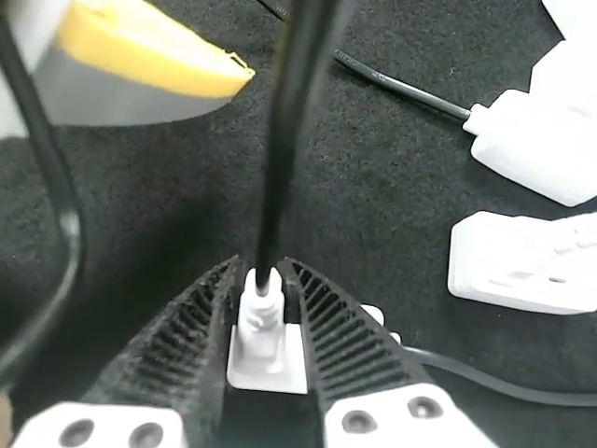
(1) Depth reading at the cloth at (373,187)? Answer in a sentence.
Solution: The cloth at (373,187) lies at roughly 16.9 cm from the camera.
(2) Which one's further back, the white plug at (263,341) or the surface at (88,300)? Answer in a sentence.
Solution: Out of the white plug at (263,341) and the surface at (88,300), the one further from the camera is the surface at (88,300).
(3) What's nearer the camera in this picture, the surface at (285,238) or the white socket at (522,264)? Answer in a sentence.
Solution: Of the surface at (285,238) and the white socket at (522,264), nearest the camera position is the white socket at (522,264).
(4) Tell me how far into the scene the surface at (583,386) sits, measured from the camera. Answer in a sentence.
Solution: The surface at (583,386) has a depth from the camera of 15.7 cm.
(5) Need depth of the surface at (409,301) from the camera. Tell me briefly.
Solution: The surface at (409,301) sits 15.9 cm from the camera.
